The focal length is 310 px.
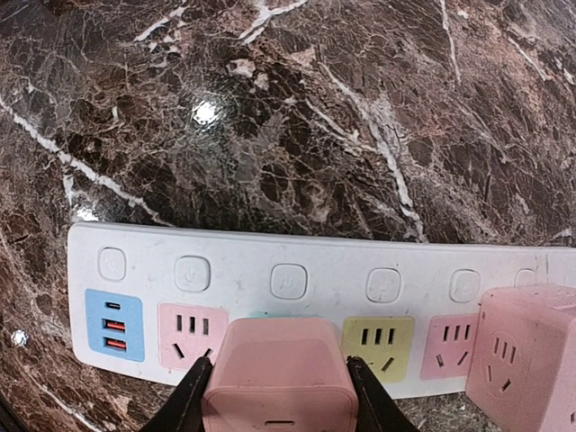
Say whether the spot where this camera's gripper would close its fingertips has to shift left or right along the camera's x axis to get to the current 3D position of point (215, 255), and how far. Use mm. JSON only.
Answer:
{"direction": "left", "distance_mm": 28}

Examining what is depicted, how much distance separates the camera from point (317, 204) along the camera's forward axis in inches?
6.24

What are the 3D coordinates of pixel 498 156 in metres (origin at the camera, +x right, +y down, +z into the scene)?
(0.135, -0.037, 0.156)

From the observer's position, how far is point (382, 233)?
6.18 inches

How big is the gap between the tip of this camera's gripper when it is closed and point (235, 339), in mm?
19

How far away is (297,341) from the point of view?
9.3 cm

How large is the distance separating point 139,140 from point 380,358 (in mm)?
171

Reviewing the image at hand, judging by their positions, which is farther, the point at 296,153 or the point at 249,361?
the point at 296,153

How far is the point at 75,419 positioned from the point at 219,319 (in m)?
0.17

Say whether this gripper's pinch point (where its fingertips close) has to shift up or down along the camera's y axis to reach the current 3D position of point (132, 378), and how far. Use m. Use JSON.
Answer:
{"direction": "down", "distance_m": 0.049}

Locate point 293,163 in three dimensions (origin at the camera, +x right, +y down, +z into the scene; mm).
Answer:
(7, -28, 159)

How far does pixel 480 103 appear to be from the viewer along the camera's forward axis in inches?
6.16

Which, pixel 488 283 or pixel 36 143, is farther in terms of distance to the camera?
pixel 36 143

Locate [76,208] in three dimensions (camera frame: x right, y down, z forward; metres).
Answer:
(-0.125, -0.005, 0.163)

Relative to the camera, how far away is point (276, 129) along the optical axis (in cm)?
16.0

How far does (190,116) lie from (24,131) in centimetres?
13.6

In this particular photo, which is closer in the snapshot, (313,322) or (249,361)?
(249,361)

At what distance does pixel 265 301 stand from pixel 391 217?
0.08m

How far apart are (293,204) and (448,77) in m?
0.12

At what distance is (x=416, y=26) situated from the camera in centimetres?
15.9

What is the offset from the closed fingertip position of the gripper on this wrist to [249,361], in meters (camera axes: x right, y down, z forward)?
(-0.009, -0.011, -0.013)

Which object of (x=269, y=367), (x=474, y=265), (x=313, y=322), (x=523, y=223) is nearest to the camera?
(x=269, y=367)

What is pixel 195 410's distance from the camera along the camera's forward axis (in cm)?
6.7

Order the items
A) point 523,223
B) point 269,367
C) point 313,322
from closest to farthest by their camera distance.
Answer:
point 269,367
point 313,322
point 523,223

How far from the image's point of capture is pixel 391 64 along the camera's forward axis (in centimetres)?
15.9

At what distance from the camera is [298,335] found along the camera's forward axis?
0.319ft

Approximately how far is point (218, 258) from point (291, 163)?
6.4 centimetres
